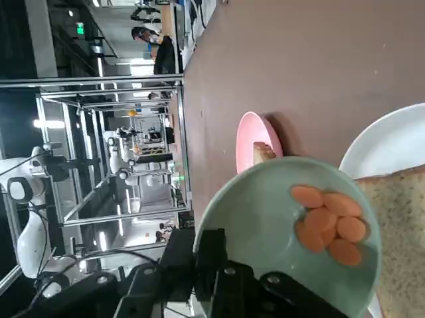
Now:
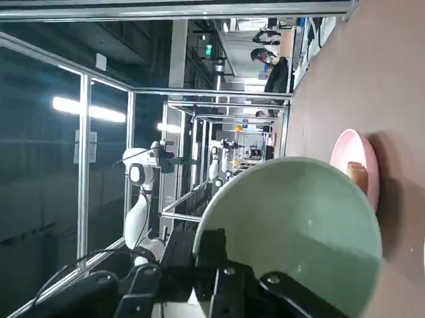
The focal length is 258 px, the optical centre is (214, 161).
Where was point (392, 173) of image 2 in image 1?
[292, 146]
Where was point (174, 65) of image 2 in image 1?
[40, 47]
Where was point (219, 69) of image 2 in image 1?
[97, 50]
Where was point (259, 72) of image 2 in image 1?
[143, 51]
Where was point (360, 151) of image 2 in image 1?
[264, 131]
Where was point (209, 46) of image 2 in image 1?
[80, 24]
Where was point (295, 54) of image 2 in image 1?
[179, 33]
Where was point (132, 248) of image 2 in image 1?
[35, 276]
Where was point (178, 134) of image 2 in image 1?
[63, 129]
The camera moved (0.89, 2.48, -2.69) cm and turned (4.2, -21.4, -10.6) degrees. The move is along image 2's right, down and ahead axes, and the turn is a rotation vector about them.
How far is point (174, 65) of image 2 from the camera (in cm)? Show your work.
Same point in image 1: (40, 47)
Lens distortion: small
With the camera's turn undone = (40, 47) rotated by (-4.2, 21.4, 10.6) degrees = (176, 66)
Shift in x = 176 − 174 = 2 px, too small to triangulate
Depth by eye ≈ 501.8 cm
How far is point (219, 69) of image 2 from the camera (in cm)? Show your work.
Same point in image 1: (97, 50)
Lens distortion: small
With the camera's turn undone = (97, 50) rotated by (-4.2, 21.4, 10.6) degrees = (220, 70)
Shift in x = 220 − 219 = 1 px, too small to triangulate
Depth by eye ≈ 530.7 cm
